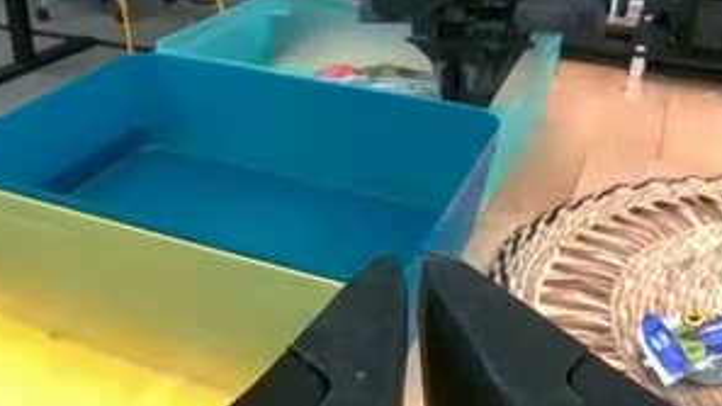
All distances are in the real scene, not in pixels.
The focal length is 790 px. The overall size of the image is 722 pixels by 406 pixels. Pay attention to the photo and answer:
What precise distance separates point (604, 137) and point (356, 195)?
208mm

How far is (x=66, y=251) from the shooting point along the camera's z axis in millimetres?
347

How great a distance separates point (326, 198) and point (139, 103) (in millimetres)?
148

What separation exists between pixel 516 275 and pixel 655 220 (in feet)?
0.360

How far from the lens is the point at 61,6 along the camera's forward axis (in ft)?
11.853

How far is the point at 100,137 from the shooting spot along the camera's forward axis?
0.506 m

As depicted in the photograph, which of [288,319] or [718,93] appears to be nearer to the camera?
[288,319]

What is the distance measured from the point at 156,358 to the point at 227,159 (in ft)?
0.681

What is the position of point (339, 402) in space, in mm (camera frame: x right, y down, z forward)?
(-2, 16, 66)

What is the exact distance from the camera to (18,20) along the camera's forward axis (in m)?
2.946

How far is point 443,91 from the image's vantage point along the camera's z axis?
558 millimetres

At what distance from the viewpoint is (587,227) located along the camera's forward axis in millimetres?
469

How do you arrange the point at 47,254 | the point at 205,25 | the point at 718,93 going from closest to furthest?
the point at 47,254
the point at 205,25
the point at 718,93

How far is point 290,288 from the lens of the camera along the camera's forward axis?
0.308 meters

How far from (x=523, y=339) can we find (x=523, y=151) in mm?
496

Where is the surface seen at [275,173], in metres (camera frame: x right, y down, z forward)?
(-0.057, -0.020, 0.522)

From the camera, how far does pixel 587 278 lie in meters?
0.423

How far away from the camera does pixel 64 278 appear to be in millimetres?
354

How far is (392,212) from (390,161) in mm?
31

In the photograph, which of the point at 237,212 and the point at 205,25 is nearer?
the point at 237,212

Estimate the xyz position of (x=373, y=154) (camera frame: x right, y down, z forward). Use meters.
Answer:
(0.007, -0.031, 0.489)

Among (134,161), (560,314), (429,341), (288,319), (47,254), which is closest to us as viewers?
(429,341)
